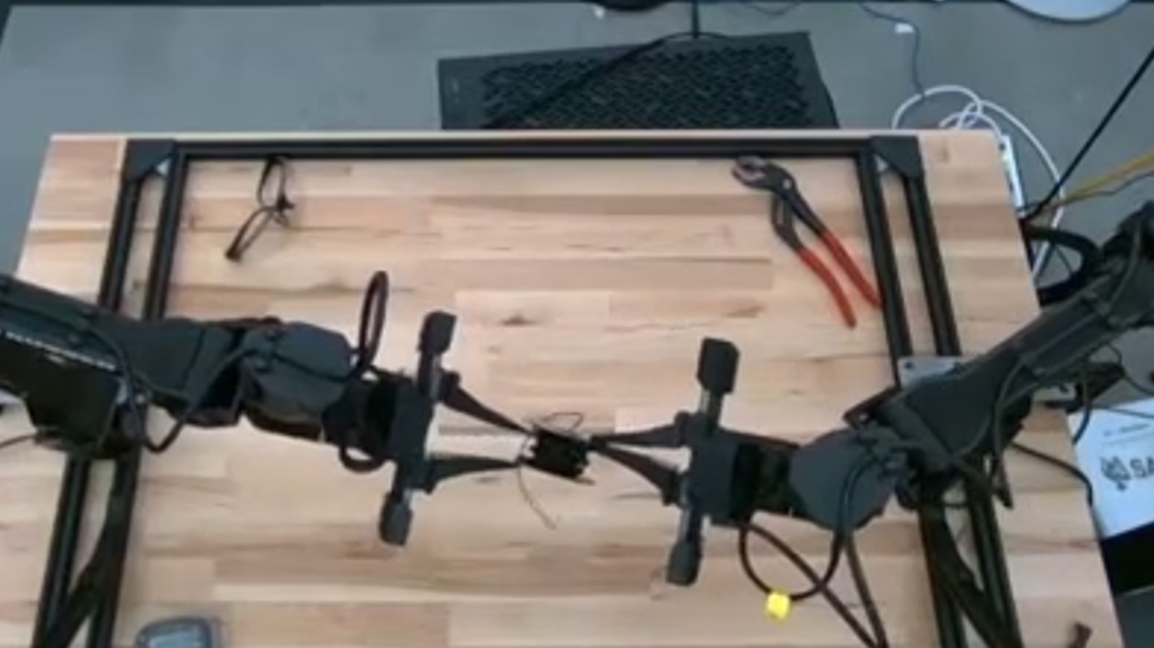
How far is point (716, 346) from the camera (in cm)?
69.9
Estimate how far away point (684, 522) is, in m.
0.712
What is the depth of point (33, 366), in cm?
84.3
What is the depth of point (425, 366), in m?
0.744
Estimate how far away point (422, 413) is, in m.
0.671
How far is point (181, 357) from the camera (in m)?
0.694
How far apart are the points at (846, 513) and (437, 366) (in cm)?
32.2
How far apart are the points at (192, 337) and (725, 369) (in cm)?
39.8
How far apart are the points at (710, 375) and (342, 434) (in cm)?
27.9
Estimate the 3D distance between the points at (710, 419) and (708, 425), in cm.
0.5
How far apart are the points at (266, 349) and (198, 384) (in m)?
0.086
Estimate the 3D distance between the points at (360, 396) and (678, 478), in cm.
24.8
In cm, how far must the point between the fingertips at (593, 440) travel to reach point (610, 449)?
1.9
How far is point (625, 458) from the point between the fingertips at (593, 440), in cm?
3.2
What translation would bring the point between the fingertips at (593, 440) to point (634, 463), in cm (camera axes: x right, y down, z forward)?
3.0, 1.4, -2.3
